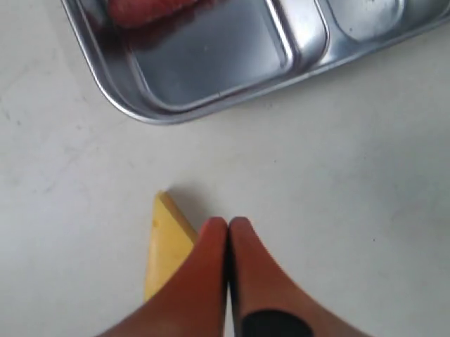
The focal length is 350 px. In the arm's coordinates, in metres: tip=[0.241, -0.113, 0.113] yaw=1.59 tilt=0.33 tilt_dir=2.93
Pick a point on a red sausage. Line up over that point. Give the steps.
Red sausage: pixel (129, 13)
Spot straight below the gripper: (212, 193)
Offset right in the image ≈ -0.053 m
Offset up in the image ≈ 0.115 m
Image right, in the arm's axes = (cos(yaw), sin(yaw)) = (cos(1.59), sin(1.59)) = (-0.019, 1.000)
Image up, in the arm's axes = (-sin(yaw), cos(yaw)) = (-1.000, -0.019)
Move = offset right × image right + offset up × image up = -0.053 × (-0.019, 1.000) + 0.115 × (-1.000, -0.019) = (-0.114, -0.055) m
Goal = tip + move = (0.241, -0.113) + (-0.114, -0.055) = (0.127, -0.168) m
Length of the move = √((-0.114)² + (-0.055)²) = 0.127 m
Lined up before the move (within 0.02 m)? 0.127 ≥ 0.02, so no
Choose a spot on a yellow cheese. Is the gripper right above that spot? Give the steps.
Yellow cheese: pixel (172, 235)
Spot straight below the gripper: (212, 193)
Offset right in the image ≈ -0.025 m
Offset up in the image ≈ -0.024 m
Image right, in the arm's axes = (cos(yaw), sin(yaw)) = (cos(1.59), sin(1.59)) = (-0.019, 1.000)
Image up, in the arm's axes = (-sin(yaw), cos(yaw)) = (-1.000, -0.019)
Move = offset right × image right + offset up × image up = -0.025 × (-0.019, 1.000) + (-0.024) × (-1.000, -0.019) = (0.024, -0.025) m
Goal = tip + move = (0.241, -0.113) + (0.024, -0.025) = (0.265, -0.138) m
Length of the move = √(0.024² + (-0.025)²) = 0.035 m
Lined up (within 0.02 m)? 0.035 ≥ 0.02, so no
